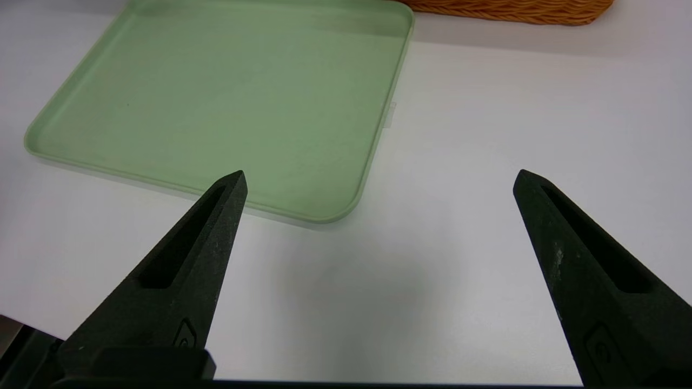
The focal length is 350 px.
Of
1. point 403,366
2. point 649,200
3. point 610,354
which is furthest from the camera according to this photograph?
point 649,200

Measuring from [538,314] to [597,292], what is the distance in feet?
0.61

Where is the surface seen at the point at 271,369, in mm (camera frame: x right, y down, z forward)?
(-55, 122, 247)

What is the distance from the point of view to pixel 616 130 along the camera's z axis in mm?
289

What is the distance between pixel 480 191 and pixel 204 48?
0.35 metres

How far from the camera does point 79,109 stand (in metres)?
0.40

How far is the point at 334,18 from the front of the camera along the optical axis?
39.7 cm

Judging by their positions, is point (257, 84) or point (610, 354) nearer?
point (610, 354)

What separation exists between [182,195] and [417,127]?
225 mm

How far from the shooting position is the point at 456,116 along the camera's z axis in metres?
0.32

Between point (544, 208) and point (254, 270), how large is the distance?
9.10 inches

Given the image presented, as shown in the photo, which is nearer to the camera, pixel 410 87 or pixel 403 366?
pixel 403 366

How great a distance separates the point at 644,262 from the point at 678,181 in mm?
75

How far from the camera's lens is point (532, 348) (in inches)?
9.01

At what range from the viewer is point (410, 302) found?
253mm

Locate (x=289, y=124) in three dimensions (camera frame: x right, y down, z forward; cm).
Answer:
(-5.7, -7.0, 34.0)

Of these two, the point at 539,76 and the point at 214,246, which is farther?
the point at 539,76

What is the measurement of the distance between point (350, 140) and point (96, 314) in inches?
10.62

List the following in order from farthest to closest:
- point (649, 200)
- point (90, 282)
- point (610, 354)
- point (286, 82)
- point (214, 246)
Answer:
point (286, 82) > point (90, 282) > point (649, 200) > point (214, 246) > point (610, 354)

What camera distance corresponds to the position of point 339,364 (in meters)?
0.24

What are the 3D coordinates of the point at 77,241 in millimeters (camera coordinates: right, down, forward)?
(-249, 41, 320)

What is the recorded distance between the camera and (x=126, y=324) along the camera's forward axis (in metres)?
0.06

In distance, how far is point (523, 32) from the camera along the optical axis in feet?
1.15
